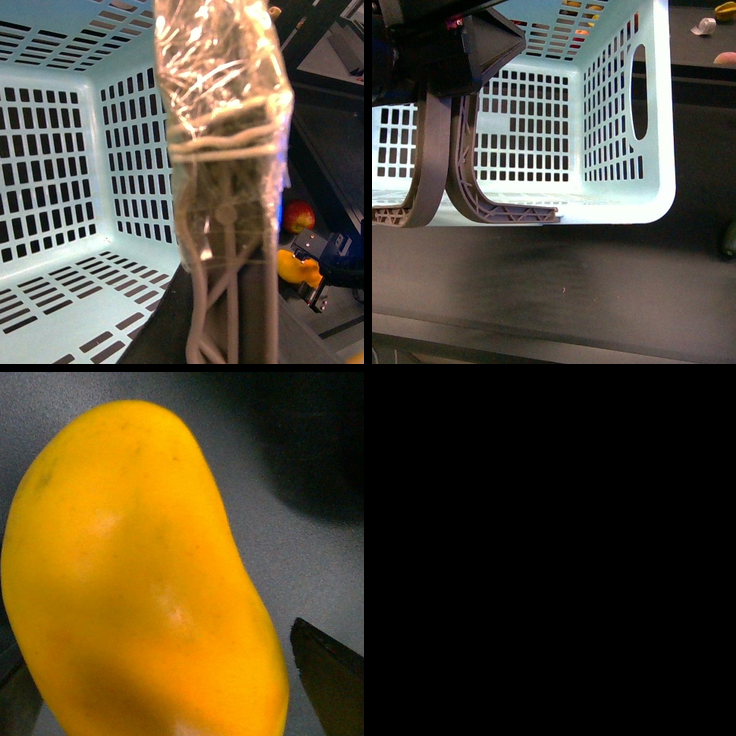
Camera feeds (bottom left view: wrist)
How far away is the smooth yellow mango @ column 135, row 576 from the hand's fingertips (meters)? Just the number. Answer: 0.046
